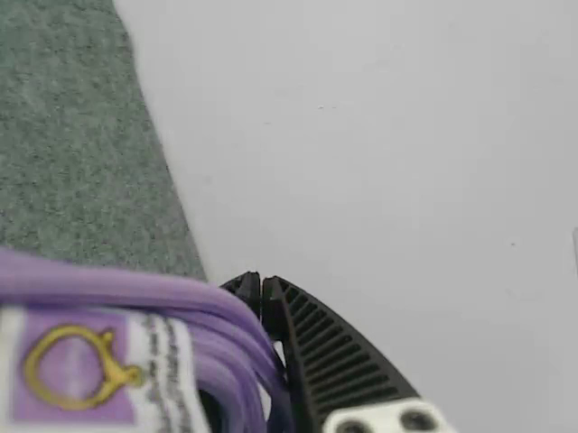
Question: If I'm looking through this camera, how far away is point column 336, row 257? Round it. Tell me briefly.
Answer: Roughly 15in.

Question: I need the actual distance from point column 358, row 241 to point column 336, row 257, not the on-screen one. Round it. Tell me briefly.
Answer: That's roughly 1in.

Question: Looking at this photo, is point column 358, row 241 farther from the camera than point column 548, row 104? Yes or no?
Answer: Yes

Question: Is point column 491, row 160 nearer than 20in to the camera or not? Yes or no?
Answer: Yes

Question: Say which is nearer to the lens: point column 396, row 241 or point column 87, row 372. Tell me briefly.
Answer: The closer one is point column 87, row 372.

Question: Estimate the true distance between point column 87, row 372 and point column 491, row 160. Round it. Tell me briefly.
Answer: 12in

